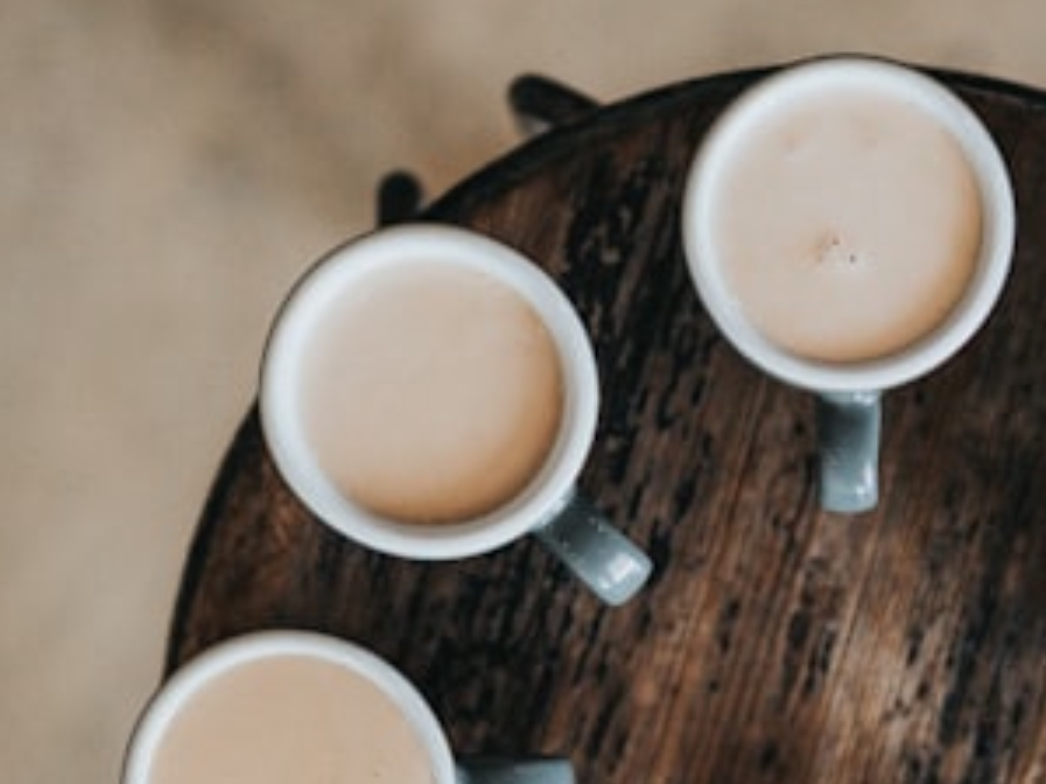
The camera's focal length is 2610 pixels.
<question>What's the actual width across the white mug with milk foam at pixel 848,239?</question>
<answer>Around 0.086 meters.</answer>
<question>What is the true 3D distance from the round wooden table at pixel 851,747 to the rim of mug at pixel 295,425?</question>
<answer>Around 0.172 meters.</answer>
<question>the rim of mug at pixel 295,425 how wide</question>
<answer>Around 0.088 meters.</answer>
